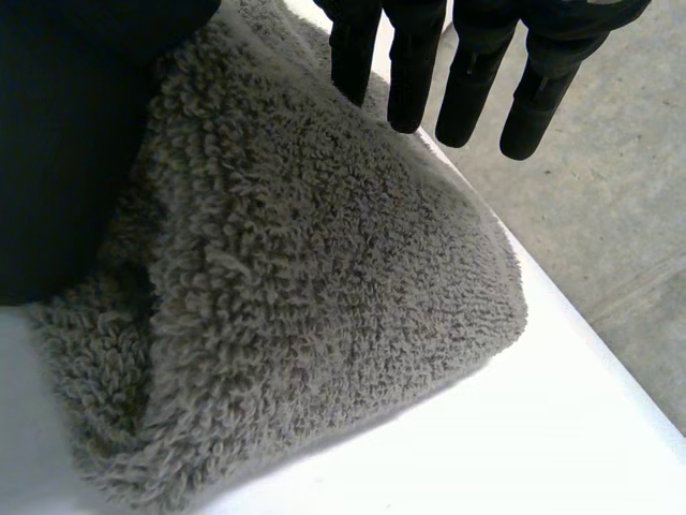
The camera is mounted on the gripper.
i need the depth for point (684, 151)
approx. 54.1 centimetres
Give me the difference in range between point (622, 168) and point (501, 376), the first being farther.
approx. 36.2 centimetres
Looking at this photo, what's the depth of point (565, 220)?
approx. 62.3 centimetres
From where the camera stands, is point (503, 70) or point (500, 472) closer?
point (500, 472)
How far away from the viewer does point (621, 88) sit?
approx. 60.1 centimetres
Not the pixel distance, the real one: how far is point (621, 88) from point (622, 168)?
approx. 12.1 centimetres
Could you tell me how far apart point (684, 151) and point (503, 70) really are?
approx. 30.8 centimetres
